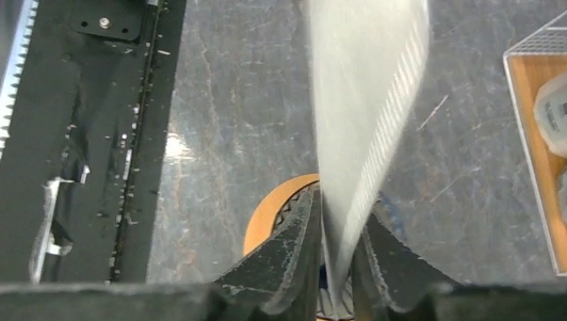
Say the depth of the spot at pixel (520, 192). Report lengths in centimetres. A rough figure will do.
56 cm
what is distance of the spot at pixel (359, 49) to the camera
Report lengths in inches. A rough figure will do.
4 in
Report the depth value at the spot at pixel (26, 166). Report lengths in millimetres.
474 mm
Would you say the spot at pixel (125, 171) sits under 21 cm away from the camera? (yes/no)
no
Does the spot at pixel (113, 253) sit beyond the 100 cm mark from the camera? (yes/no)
no
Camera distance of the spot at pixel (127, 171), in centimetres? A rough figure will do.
49 cm
